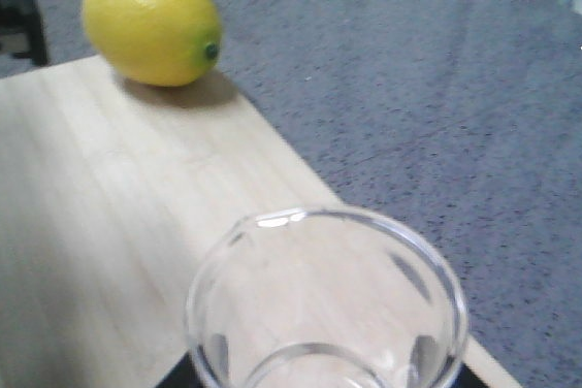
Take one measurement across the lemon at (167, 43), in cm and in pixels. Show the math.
Real size ≈ 7.2 cm
Edges: (92, 43), (219, 43)
Size in the image = 219 - 92 = 127 px
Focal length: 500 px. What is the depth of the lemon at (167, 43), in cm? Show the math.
Depth = focal length · real size / size in the image = 500 · 7.2 / 127 = 28.3 cm
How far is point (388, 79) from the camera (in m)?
0.368
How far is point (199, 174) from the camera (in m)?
0.263
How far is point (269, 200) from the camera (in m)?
0.252
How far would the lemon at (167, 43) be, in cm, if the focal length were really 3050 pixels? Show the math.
Depth = focal length · real size / size in the image = 3050 · 7.2 / 127 = 172.9 cm
